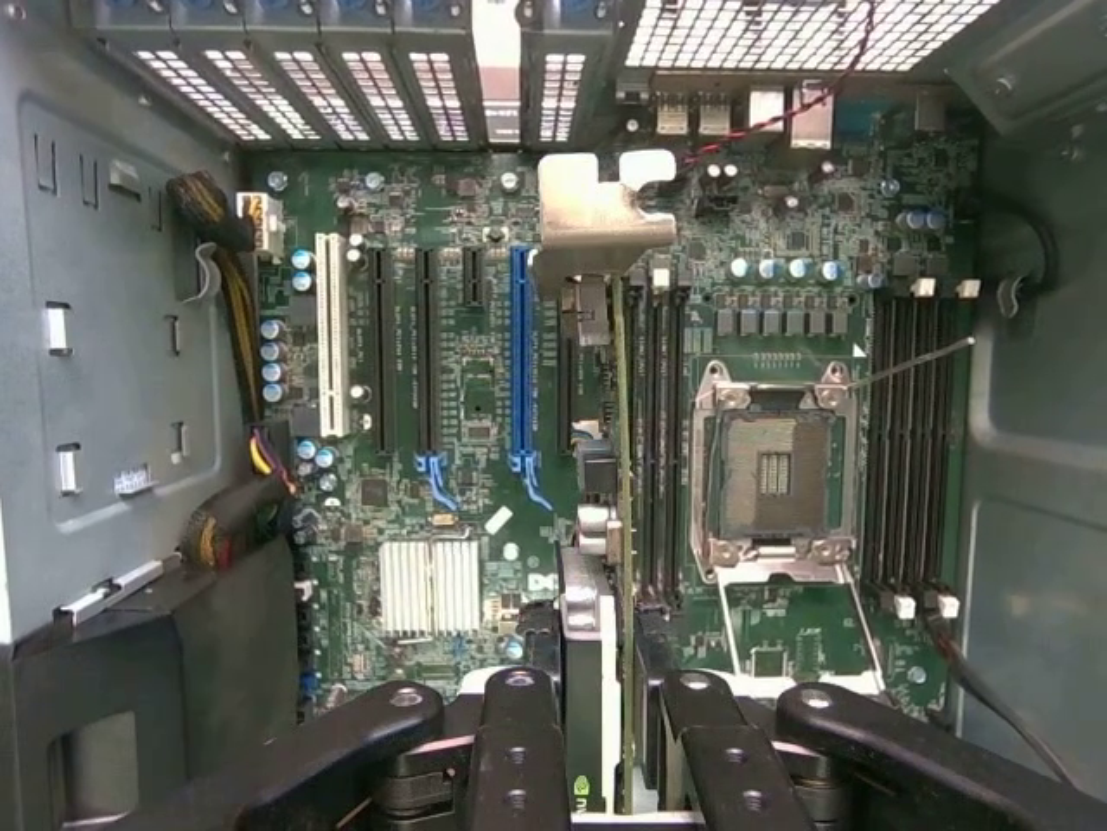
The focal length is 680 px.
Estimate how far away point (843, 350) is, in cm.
30.8
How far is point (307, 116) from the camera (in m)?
0.252
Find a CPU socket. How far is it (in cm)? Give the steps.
Position in the image: (774, 445)
Endpoints: (773, 383), (773, 575)
Size in pixels = 575 - 383 = 192 px
True size ≈ 8.6 cm
Depth = focal length * true size / size in pixels = 680 * 8.6 / 192 = 30.5 cm
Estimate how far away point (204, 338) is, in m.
0.264
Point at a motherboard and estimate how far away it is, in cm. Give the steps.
Position in the image: (440, 390)
Endpoints: (290, 424), (962, 416)
Size in pixels = sqrt((962 - 290)^2 + (424 - 416)^2) = 672 px
True size ≈ 30.5 cm
Depth = focal length * true size / size in pixels = 680 * 30.5 / 672 = 30.9 cm
